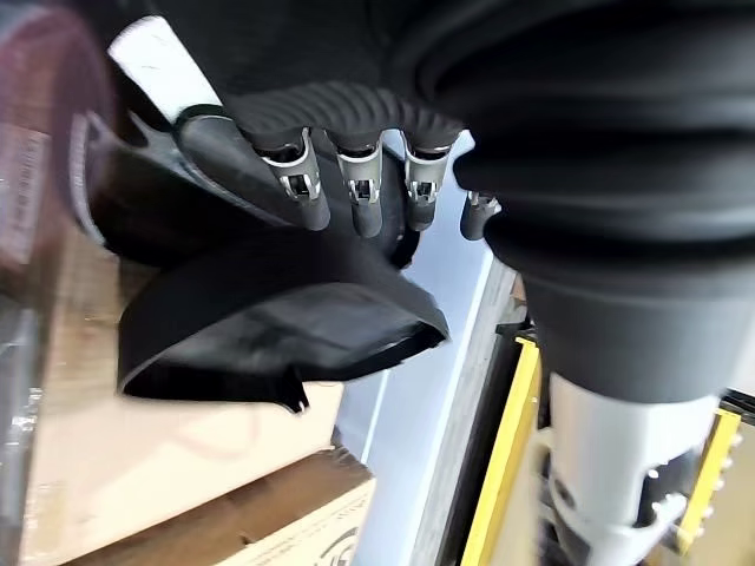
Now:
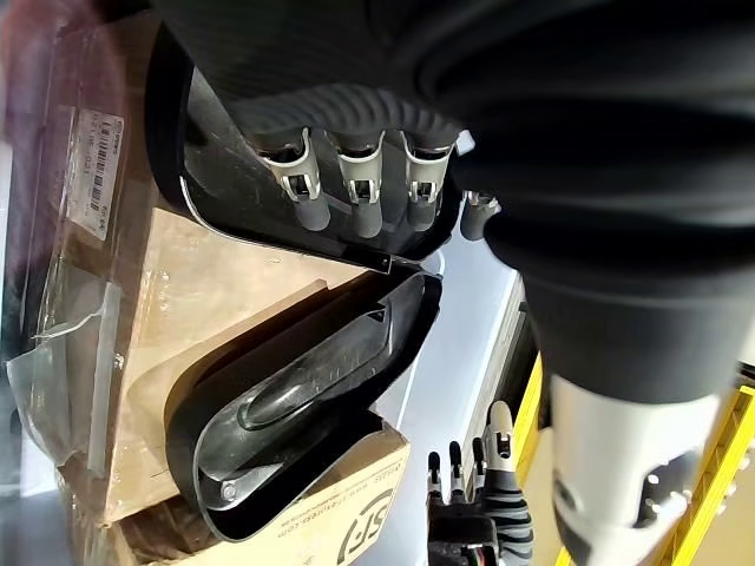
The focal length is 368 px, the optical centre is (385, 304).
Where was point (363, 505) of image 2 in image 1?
[324, 546]
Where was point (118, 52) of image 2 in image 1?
[48, 68]
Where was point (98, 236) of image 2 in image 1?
[19, 259]
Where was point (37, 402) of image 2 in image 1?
out of view
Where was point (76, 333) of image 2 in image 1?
out of view
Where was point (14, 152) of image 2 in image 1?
out of view
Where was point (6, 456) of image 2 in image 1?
out of view
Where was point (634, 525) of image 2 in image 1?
on the gripper
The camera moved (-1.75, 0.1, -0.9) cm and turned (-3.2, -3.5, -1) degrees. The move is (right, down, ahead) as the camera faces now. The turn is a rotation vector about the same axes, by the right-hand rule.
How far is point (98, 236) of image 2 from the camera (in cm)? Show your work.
Match in image 1: (19, 259)
Lens distortion: small
With the camera's turn undone = (19, 259) rotated by (3.2, 3.5, 1) degrees = (59, 235)
Disparity in x = 59 - 98 = -39 px
Pixels from centre = 59 - 385 = -326 px
Depth = (focal length * move right - pixels from centre * move ahead) / disparity = (368 * (-1.75) - (-326) * (-0.9)) / (-39) = (-644 - 293.4) / (-39) = -937.4 / (-39) = 24.0 cm
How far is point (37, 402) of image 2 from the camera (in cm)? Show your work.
Match in image 1: out of view, so can't triangulate
Depth ≈ 23.3 cm
